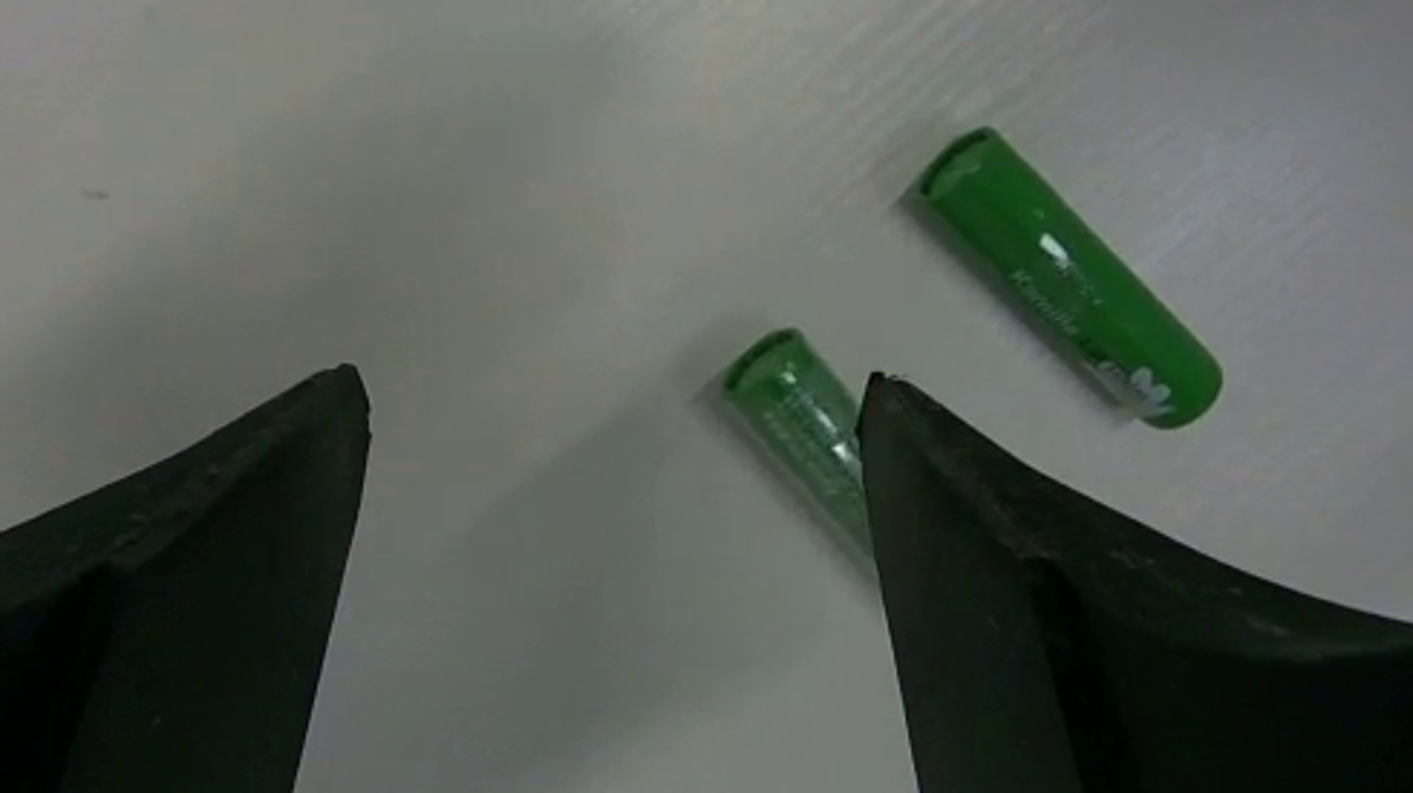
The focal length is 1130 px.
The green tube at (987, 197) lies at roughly 20 centimetres from the camera.
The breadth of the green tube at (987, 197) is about 2 centimetres.
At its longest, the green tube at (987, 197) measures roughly 7 centimetres.
